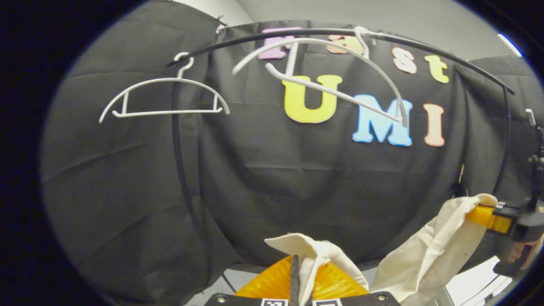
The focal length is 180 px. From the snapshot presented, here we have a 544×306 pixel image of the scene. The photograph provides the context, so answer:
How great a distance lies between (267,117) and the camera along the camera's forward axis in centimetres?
85.0

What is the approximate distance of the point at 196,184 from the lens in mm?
970

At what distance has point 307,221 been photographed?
823 millimetres

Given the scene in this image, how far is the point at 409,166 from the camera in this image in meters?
0.631

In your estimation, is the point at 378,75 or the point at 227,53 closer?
the point at 378,75

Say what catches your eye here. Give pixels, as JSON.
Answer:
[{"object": "black rail", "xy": [444, 54]}, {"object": "cream cloth garment", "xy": [433, 254]}]

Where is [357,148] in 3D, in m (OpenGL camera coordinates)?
(0.366, 0.027, -0.694)

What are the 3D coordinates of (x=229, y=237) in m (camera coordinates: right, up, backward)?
(-0.301, -0.622, -1.020)

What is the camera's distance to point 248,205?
91.7 cm

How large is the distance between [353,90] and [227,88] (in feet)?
2.137

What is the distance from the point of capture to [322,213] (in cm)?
79.0

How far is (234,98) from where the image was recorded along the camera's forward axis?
2.933ft

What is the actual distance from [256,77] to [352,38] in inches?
23.47

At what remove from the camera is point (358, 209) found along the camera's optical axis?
2.392 feet

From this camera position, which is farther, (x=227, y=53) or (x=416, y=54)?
(x=227, y=53)

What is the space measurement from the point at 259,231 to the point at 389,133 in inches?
35.84

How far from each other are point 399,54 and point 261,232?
53.31 inches
